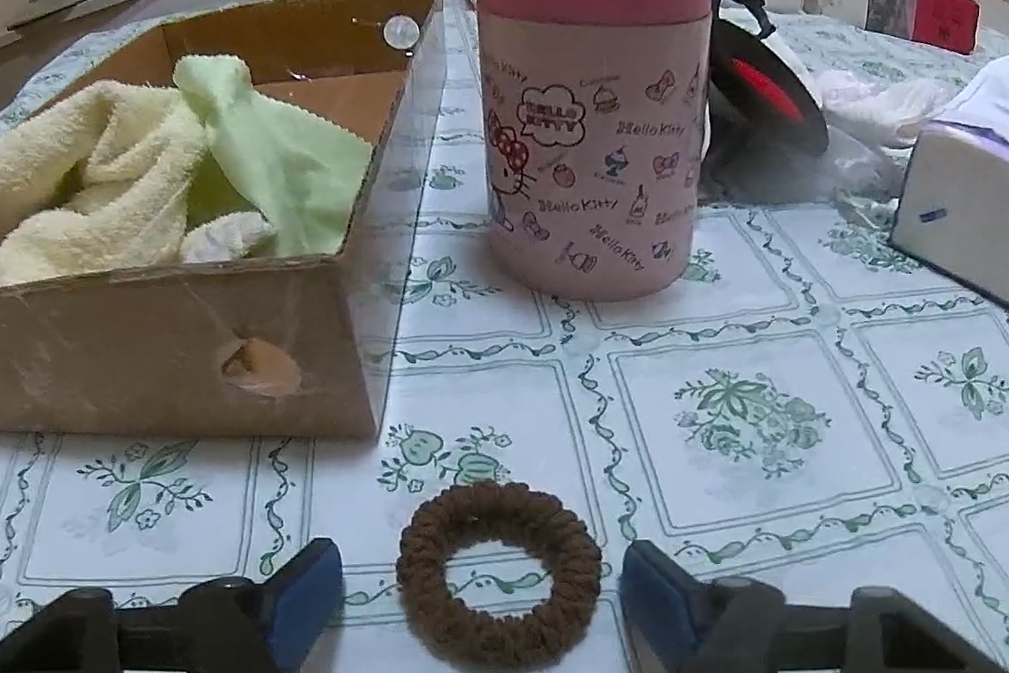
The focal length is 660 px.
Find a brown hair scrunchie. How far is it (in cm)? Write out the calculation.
Pixel: (464, 515)
Edge pixels: (396, 573), (599, 580)
Apparent span = sqrt((599 - 396)^2 + (580 - 573)^2) = 203 px
Physical span: about 4.9 cm
Depth = focal length * physical span / apparent span = 660 * 4.9 / 203 = 15.9 cm
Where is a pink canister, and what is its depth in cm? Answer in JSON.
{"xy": [591, 7], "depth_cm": 16.9}
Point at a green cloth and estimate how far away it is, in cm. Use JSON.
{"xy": [283, 157], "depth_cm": 23.0}
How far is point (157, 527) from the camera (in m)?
0.177
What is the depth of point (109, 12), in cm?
117.4
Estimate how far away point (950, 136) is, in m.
0.209
